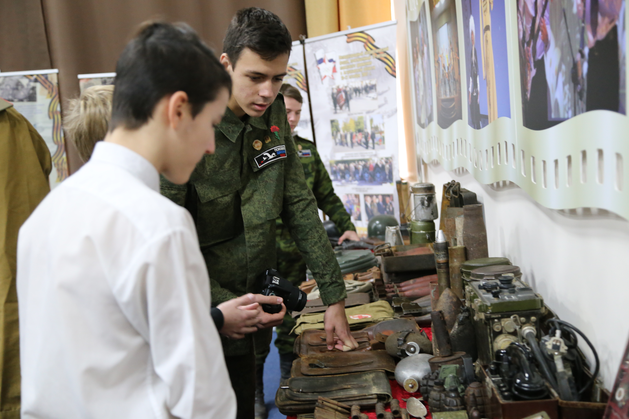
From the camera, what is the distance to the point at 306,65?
200 inches

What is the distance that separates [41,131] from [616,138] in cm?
530

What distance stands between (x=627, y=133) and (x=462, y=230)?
97 centimetres

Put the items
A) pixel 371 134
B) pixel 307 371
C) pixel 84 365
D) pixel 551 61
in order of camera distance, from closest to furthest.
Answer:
pixel 84 365, pixel 551 61, pixel 307 371, pixel 371 134

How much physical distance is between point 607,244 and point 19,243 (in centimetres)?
126

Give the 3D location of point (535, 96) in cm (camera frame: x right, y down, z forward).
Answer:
(66, -33, 153)

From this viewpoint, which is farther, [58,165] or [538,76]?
[58,165]

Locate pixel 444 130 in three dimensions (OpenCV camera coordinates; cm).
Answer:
(76, -46, 300)

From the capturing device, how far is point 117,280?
32.3 inches

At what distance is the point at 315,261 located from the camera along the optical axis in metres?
1.97

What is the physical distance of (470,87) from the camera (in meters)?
2.32

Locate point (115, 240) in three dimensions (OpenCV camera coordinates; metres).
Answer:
(-0.32, 0.05, 0.82)

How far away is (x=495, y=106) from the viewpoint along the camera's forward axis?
6.36ft

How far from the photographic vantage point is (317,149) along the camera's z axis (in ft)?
16.5

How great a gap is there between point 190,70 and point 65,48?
536 cm

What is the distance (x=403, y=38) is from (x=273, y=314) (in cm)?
380

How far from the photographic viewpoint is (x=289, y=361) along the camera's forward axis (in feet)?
11.6

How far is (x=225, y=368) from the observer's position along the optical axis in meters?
0.91

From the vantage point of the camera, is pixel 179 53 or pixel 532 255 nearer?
pixel 179 53

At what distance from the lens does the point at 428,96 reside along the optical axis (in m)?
3.54

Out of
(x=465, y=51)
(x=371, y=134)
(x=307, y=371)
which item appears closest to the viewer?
(x=307, y=371)

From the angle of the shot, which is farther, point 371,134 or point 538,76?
point 371,134

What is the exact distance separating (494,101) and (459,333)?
0.91 metres
